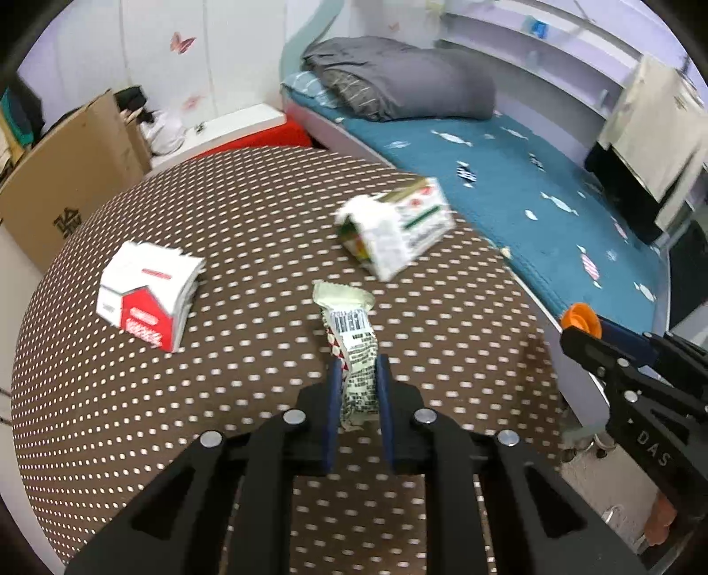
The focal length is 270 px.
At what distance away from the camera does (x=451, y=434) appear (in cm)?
6.5

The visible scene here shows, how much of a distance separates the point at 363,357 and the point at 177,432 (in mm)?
127

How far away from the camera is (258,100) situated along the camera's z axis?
43.93 inches

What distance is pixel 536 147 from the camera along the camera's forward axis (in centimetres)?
104.6

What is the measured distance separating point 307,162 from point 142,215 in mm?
196

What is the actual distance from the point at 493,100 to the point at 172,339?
1.628 m

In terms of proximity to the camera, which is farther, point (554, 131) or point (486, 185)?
point (554, 131)

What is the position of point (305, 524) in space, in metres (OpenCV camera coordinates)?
(-0.028, 0.125, 0.107)

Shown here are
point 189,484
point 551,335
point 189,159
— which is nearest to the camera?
point 189,484

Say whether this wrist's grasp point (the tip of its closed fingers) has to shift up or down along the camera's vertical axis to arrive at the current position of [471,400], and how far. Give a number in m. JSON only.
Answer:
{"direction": "down", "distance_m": 0.031}

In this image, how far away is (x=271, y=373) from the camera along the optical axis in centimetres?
15.3

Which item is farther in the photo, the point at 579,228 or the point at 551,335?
the point at 579,228

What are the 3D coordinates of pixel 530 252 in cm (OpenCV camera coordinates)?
(45.7, -11.4, 60.6)

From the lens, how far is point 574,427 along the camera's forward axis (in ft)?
1.799

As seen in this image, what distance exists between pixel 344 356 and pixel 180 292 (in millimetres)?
116

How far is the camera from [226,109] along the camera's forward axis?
1.057m

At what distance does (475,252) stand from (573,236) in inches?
30.89

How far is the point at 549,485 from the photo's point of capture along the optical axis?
42 mm

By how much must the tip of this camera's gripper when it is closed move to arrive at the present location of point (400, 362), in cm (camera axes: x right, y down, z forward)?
(2.7, 0.6, 3.1)

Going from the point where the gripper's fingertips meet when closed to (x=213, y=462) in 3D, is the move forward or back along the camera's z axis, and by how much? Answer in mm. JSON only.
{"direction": "back", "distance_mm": 78}

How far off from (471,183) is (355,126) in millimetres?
499

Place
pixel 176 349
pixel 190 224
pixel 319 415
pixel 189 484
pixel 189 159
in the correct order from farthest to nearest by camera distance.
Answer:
pixel 189 159, pixel 190 224, pixel 176 349, pixel 319 415, pixel 189 484

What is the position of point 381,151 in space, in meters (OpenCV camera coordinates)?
(0.082, -0.488, 0.825)

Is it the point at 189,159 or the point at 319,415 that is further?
the point at 189,159

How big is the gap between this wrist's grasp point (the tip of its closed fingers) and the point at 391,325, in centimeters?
5.2

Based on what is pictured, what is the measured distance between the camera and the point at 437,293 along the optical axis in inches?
7.44

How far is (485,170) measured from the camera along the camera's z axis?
0.811 meters
